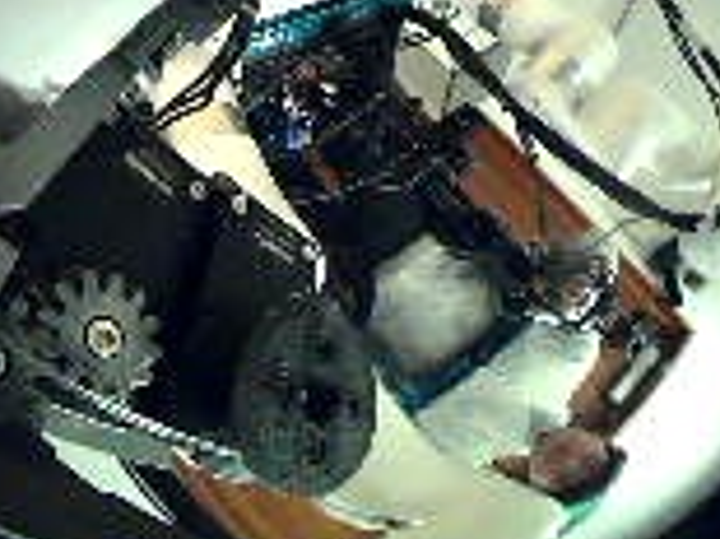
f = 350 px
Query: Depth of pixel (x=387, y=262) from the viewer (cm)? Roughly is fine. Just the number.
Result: 87
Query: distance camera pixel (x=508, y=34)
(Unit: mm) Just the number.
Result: 402
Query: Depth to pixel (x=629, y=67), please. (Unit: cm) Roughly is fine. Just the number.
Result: 102
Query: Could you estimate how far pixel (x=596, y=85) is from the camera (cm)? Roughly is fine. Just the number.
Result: 37
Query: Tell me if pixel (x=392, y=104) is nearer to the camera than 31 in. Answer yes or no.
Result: yes
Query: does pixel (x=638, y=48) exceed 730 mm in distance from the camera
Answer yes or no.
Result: yes
